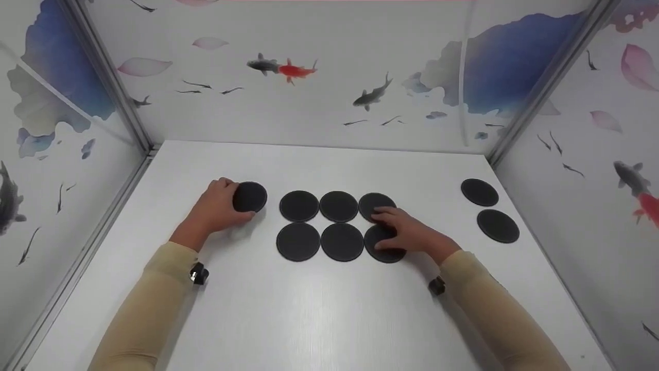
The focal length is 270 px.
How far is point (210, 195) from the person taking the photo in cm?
62.3

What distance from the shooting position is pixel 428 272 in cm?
65.5

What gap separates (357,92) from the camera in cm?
81.5

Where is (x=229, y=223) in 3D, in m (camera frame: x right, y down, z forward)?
(-0.212, 0.087, 0.612)

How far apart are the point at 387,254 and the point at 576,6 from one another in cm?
76.1

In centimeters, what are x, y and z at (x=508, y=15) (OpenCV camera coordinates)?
(44.9, -41.2, 66.7)

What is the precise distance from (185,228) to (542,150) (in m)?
0.96

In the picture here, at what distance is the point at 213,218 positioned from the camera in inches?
22.98

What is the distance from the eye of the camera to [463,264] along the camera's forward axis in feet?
1.80

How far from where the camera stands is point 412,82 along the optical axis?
0.80m

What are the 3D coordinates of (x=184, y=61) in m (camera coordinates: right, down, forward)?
(-0.376, -0.330, 0.735)

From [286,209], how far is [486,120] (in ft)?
2.31

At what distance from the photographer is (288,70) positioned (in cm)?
76.7

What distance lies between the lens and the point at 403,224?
647 mm

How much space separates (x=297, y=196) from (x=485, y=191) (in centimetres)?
57.9

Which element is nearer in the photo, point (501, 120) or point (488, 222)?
point (488, 222)

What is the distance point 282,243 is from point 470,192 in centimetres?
58.8

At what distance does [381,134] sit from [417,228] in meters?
0.40

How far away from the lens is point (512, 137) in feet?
2.95
